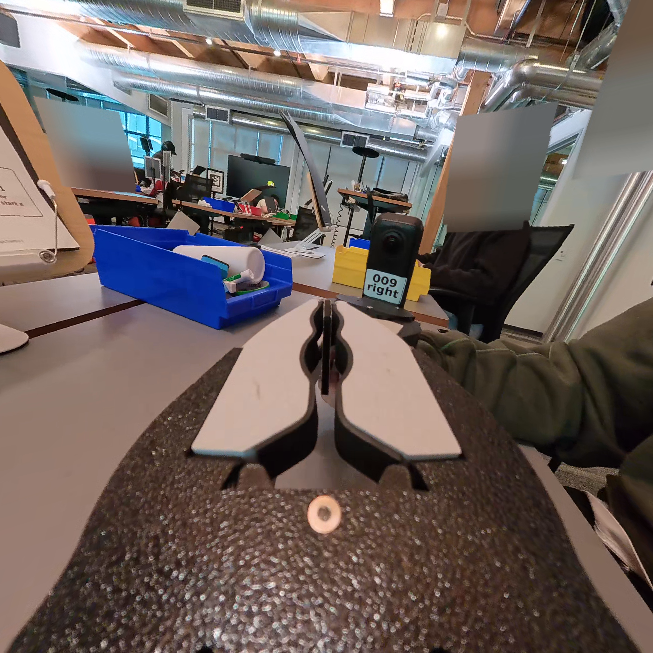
Estimate how far from the lens point x=267, y=593 is. In centimetres, please. Reply in plain English.
Answer:
The range from the camera to point x=267, y=593 is 4.1 cm.
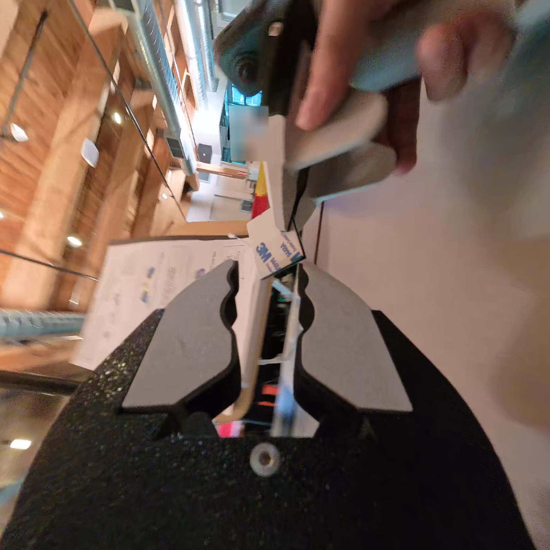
Estimate how far from the lens point x=162, y=465 is. In centimetres, please. Reply in plain English.
Answer:
The range from the camera to point x=162, y=465 is 4.6 cm.
